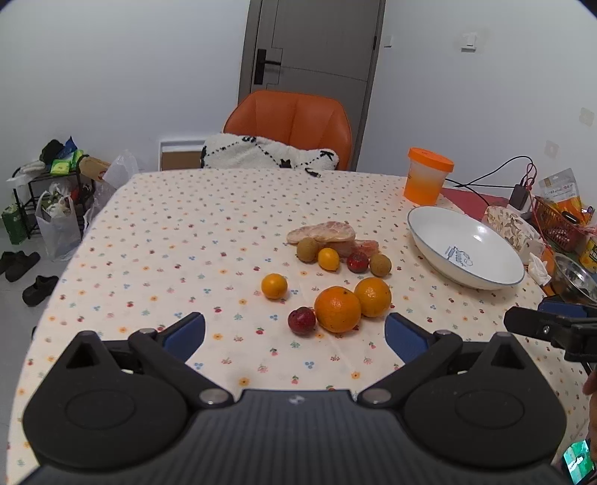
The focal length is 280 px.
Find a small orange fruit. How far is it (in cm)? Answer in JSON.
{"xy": [274, 285], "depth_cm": 26.2}
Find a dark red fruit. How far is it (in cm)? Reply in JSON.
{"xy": [301, 321], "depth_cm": 22.9}
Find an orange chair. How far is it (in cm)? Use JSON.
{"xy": [289, 123], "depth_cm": 99.3}
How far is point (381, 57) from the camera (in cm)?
148.3
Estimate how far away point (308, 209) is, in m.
0.446
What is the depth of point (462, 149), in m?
1.041
